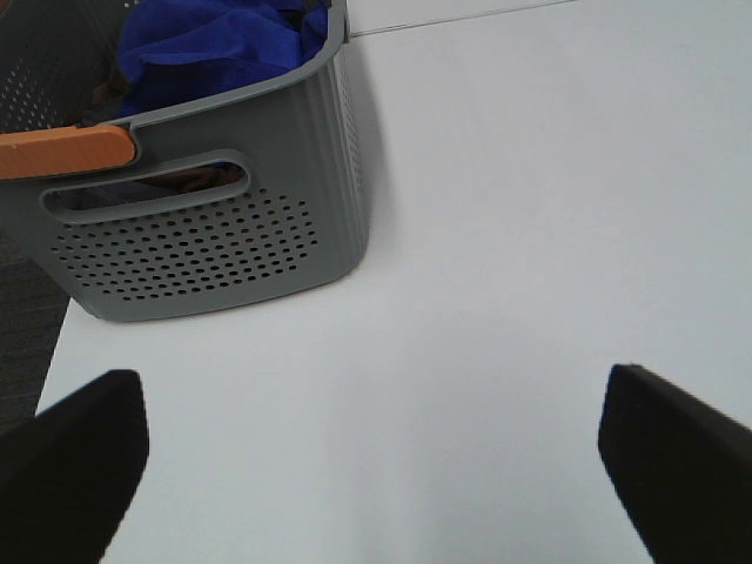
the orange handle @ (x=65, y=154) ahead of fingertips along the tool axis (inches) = 8.0
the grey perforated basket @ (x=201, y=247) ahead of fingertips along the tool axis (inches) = 10.3
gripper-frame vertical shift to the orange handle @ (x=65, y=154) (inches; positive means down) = -0.6
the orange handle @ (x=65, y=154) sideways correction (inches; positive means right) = -6.2
